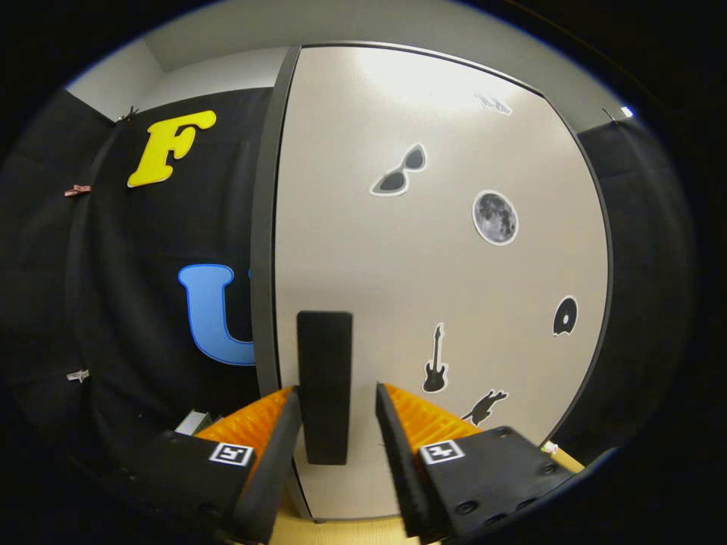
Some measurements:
Of pixel (317, 416) and the cabinet door seen at (453, 303), nearest the camera position is pixel (317, 416).
A straight line from pixel (367, 398) to the cabinet door seen at (453, 303) would be 0.09 m long.
The distance from the camera to the black vertical bar handle seen at (325, 362) is 0.13 m.
